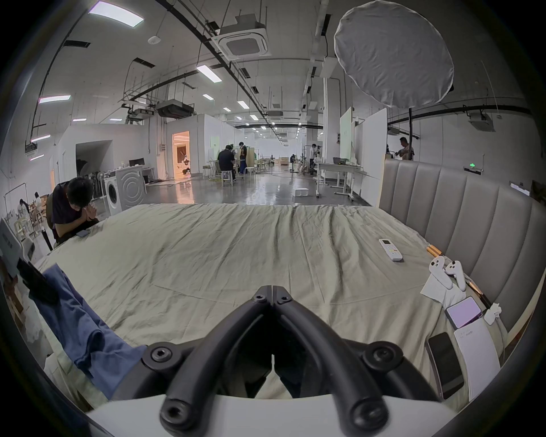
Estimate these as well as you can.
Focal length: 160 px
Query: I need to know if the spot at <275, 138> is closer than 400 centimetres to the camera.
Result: no
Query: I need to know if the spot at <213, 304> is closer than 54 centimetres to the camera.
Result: yes
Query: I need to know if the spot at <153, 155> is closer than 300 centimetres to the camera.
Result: no
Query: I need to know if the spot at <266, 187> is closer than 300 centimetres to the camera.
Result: no
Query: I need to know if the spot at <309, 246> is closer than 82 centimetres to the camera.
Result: yes
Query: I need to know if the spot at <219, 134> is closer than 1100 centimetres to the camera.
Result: yes
